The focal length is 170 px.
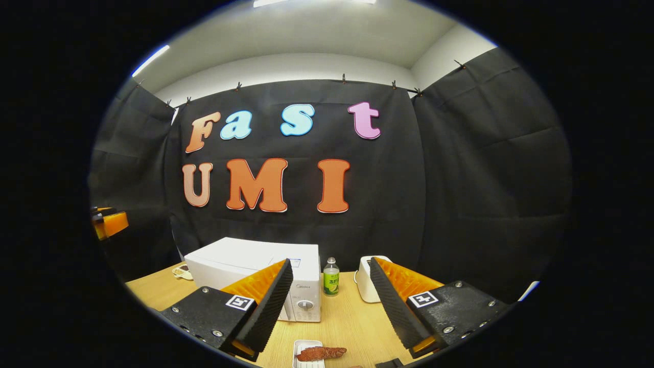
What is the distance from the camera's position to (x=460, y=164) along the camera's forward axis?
647 mm

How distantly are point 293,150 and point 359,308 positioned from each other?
0.868m

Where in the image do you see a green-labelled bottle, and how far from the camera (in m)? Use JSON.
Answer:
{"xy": [330, 278], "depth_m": 0.507}

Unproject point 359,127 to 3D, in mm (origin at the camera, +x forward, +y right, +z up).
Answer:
(858, 174, 386)

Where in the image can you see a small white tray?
(308,365)

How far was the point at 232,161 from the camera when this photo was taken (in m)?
0.807

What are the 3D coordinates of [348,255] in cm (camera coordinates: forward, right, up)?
(79.5, 10.6, -40.6)

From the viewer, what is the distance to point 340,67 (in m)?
0.965

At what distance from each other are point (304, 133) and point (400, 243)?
879 mm

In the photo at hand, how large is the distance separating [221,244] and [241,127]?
75.1cm

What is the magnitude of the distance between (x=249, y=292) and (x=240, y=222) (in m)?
0.842

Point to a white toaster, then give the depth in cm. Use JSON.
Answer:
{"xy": [365, 278], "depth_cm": 48.8}

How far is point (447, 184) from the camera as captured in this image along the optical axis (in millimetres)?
723

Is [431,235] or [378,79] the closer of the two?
[431,235]

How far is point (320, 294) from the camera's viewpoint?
1.130 feet

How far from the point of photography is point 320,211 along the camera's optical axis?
80.9 centimetres

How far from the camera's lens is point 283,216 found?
80.1 centimetres

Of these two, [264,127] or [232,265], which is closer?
[232,265]

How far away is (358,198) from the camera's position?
0.823 metres

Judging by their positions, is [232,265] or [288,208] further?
[288,208]
